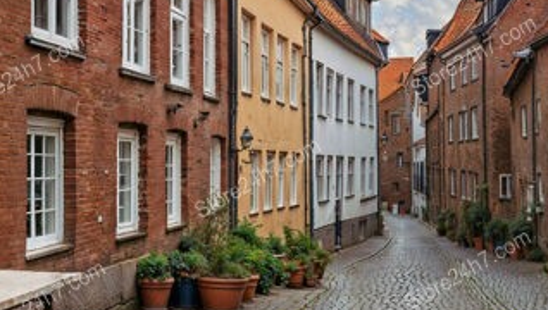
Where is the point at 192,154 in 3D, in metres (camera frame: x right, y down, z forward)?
(-1.38, -0.02, 15.36)

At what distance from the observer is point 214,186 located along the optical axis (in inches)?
680

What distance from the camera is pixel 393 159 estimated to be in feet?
247

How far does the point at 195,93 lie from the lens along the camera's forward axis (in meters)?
15.6

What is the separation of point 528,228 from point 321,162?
6971 millimetres

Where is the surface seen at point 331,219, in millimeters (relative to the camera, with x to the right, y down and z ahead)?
(2002, 2223, 30795)

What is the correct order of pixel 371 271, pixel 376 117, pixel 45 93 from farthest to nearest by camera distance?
pixel 376 117
pixel 371 271
pixel 45 93

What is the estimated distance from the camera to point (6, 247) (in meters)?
9.12

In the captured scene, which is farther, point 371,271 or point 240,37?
point 371,271

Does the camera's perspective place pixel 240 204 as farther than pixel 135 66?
Yes

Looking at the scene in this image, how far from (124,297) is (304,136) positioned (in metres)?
14.3

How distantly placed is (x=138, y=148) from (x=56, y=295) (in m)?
3.56

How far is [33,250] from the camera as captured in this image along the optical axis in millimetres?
9980

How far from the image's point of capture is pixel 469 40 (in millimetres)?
37908

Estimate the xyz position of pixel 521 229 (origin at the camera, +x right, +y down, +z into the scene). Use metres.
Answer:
(7.91, 2.41, 28.10)

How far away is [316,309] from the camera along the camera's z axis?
47.4 feet

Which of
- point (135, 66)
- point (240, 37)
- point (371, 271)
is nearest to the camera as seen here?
point (135, 66)

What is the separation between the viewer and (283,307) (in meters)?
14.2

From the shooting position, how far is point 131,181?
1313 centimetres

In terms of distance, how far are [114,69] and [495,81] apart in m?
25.0

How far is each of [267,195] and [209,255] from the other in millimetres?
8169

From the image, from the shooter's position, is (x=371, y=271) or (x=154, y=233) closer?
(x=154, y=233)

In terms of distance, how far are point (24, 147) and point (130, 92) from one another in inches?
123
